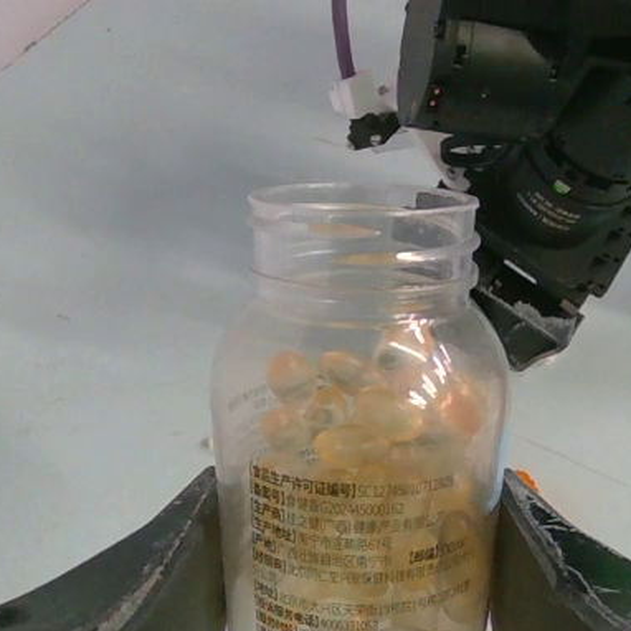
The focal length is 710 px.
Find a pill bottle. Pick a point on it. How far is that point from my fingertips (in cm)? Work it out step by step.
Where the fingertips would meet: pixel (369, 488), depth ≈ 14.9 cm
Pill bottle: pixel (359, 370), depth ≈ 10.0 cm
Forward = object depth − fingertip depth = 10.0 − 14.9 = -4.9 cm
Right of the fingertips ≈ -0.1 cm
Down from the fingertips ≈ -2.3 cm
Distance = √(forward² + right² + down²) = √((-4.9)² + (-0.1)² + (-2.3)²) = 5.4 cm
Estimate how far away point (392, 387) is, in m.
0.101
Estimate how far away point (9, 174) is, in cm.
56.1
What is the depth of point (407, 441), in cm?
10.2
